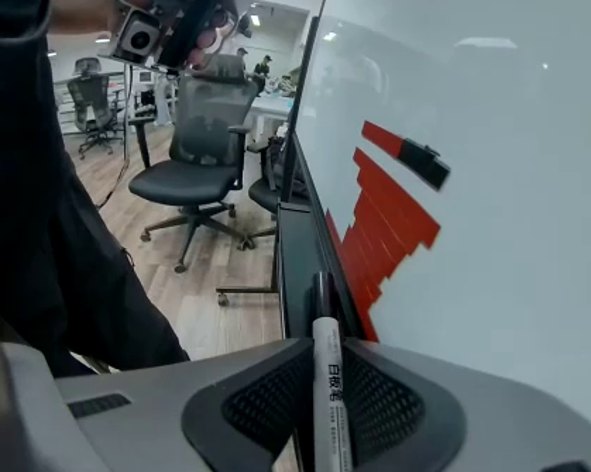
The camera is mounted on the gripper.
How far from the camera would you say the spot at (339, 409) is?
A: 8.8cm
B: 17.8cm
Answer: A: 8.8cm
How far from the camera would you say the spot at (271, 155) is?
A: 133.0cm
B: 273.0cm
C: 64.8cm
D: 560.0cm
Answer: A: 133.0cm
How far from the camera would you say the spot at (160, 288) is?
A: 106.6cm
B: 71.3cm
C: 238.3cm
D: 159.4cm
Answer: A: 106.6cm
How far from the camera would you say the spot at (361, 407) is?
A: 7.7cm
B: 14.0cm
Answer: A: 7.7cm
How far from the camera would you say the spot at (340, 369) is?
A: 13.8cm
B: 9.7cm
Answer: B: 9.7cm
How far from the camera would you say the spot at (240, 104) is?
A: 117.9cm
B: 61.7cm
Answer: A: 117.9cm
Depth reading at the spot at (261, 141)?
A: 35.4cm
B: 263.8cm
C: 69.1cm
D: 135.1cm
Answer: D: 135.1cm
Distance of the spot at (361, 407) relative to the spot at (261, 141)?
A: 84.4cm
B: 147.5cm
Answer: B: 147.5cm
